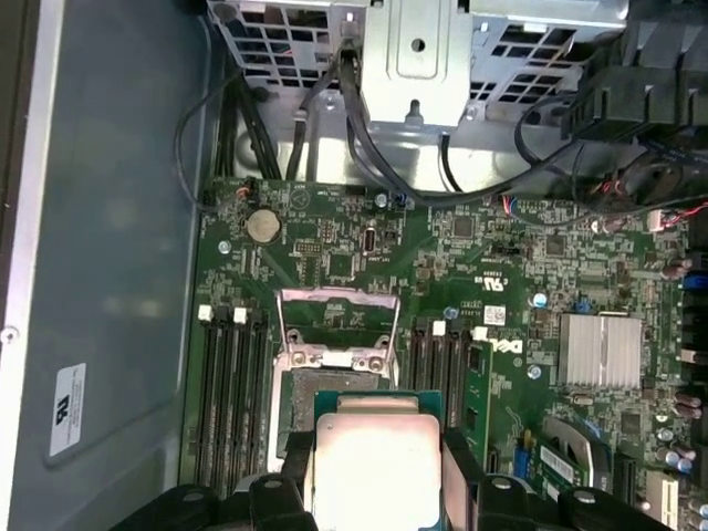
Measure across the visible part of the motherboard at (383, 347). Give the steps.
Physical span ≈ 30.3 cm
Endpoints: (191, 334), (684, 369)
Apparent span = √((684 − 191)² + (369 − 334)²) = 494 px
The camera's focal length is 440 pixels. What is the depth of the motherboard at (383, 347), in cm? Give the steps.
Depth = focal length × physical span / apparent span = 440 × 30.3 / 494 = 27.0 cm
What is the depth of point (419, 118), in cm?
19.3
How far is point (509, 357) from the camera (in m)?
0.268
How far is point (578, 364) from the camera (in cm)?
25.6
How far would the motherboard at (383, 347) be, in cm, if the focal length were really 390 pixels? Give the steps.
Depth = focal length × physical span / apparent span = 390 × 30.3 / 494 = 23.9 cm
